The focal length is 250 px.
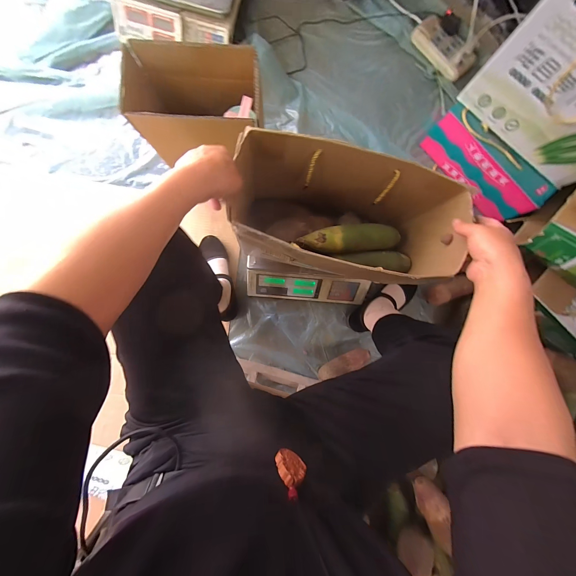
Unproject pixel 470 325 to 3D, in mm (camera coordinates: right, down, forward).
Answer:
(219, 45, 298)

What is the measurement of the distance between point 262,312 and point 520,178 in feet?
2.485

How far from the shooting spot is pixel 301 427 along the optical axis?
0.390m

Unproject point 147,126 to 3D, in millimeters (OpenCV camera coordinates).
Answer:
(-284, -325, 502)

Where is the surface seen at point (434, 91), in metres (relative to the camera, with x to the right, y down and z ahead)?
(0.457, -0.613, 0.776)

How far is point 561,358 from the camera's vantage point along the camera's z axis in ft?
2.272

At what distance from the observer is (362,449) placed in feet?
1.045

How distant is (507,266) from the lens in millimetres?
295

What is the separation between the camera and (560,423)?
219 millimetres

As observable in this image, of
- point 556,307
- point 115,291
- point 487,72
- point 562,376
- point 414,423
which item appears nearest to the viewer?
point 115,291

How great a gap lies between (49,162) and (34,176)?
0.056 m

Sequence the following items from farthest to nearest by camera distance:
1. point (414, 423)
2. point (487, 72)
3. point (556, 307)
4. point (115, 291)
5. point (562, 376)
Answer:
1. point (562, 376)
2. point (556, 307)
3. point (487, 72)
4. point (414, 423)
5. point (115, 291)

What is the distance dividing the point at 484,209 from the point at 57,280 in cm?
95.9

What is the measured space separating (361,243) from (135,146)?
0.721 meters

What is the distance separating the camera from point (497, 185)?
2.189ft

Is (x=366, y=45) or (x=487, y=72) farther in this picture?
(x=366, y=45)

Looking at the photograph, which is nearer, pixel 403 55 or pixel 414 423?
pixel 414 423

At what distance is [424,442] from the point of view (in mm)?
281

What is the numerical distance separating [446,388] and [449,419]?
3.2 centimetres

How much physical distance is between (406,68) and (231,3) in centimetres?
54.0

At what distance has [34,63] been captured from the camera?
716mm

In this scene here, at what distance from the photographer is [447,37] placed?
2.482 feet

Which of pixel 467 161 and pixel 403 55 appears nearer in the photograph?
pixel 467 161
